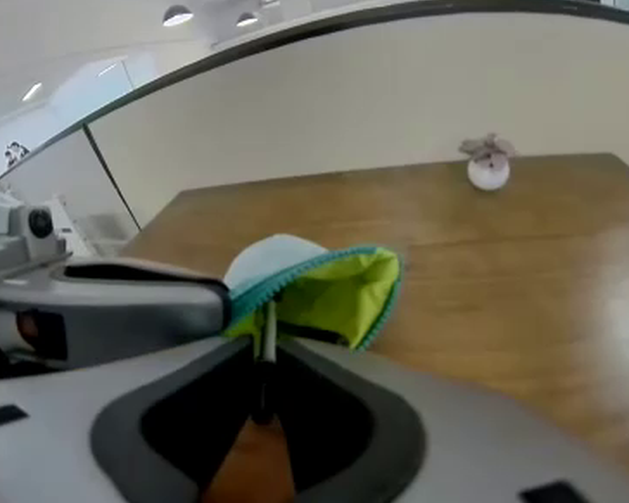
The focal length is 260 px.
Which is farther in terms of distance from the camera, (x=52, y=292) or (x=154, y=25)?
(x=154, y=25)

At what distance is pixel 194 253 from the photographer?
39.5 centimetres

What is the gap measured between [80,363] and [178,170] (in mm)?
611

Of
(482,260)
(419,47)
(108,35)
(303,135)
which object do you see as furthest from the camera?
(108,35)

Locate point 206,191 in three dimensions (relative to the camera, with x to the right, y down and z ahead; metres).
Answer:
(-0.258, -0.142, 0.576)

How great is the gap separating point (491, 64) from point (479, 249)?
0.311 metres

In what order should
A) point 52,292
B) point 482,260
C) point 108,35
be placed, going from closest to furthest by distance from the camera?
point 52,292, point 482,260, point 108,35

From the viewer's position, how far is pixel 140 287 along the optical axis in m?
0.089

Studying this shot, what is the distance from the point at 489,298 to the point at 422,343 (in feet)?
0.282

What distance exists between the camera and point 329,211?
41.2cm

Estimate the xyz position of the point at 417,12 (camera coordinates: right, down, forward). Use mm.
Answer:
(178, -357, 299)

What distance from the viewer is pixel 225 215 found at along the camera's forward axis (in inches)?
18.37

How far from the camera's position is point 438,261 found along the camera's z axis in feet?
0.970

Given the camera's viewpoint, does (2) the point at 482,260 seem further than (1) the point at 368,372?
Yes

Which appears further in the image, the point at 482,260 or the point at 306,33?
the point at 306,33

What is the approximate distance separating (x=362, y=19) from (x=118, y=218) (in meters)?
0.943

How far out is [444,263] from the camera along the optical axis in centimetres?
29.2

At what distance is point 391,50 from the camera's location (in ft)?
1.131

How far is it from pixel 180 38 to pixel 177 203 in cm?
537.5

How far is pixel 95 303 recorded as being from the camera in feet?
0.243

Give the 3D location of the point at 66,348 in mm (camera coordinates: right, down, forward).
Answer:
(-88, 40, 69)

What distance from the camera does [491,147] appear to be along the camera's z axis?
1.077ft

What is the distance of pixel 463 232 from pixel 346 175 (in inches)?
9.67
